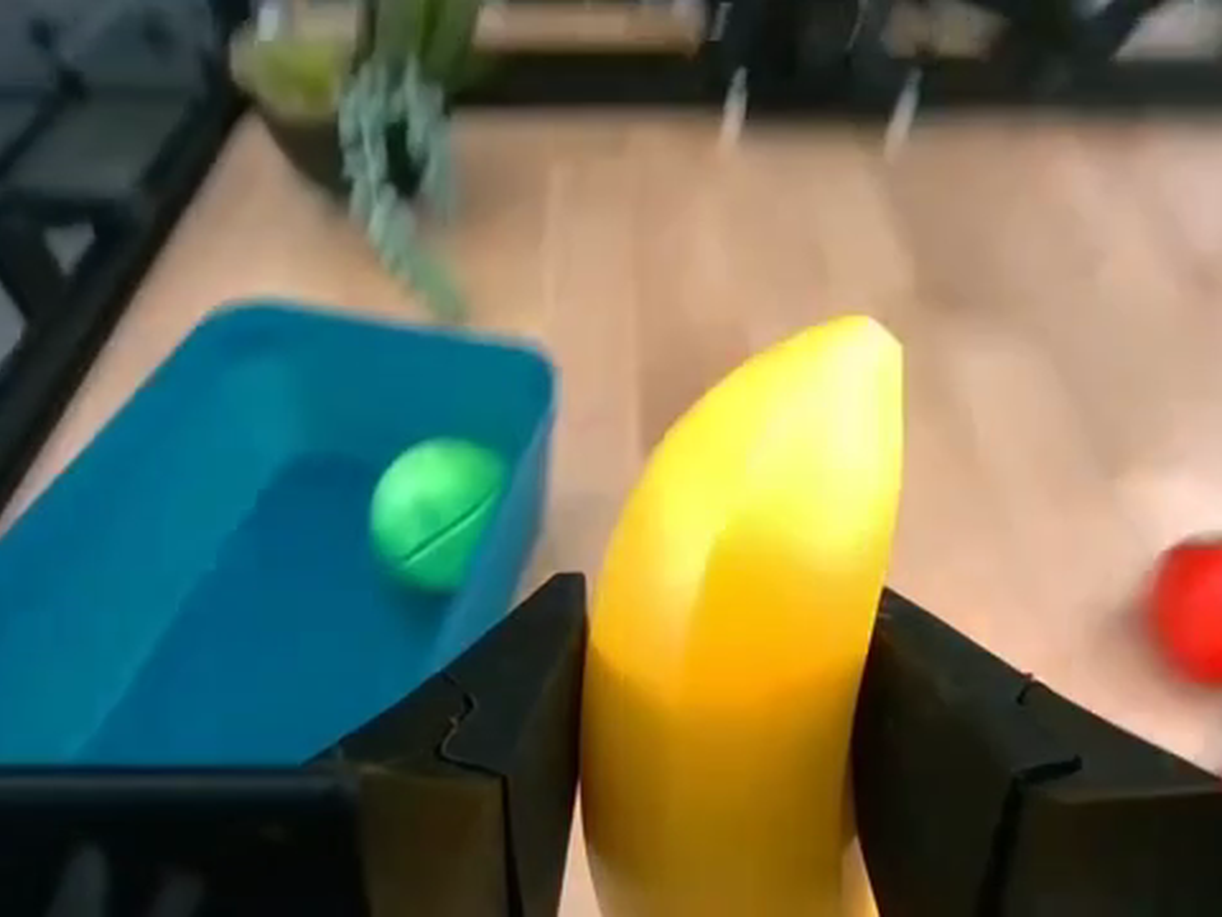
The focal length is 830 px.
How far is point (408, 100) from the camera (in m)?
0.398
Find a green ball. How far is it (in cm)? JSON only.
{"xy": [439, 487], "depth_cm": 25.5}
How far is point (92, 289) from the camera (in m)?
0.371
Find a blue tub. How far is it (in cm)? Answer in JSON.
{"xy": [179, 625], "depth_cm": 27.5}
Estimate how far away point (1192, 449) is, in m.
0.339
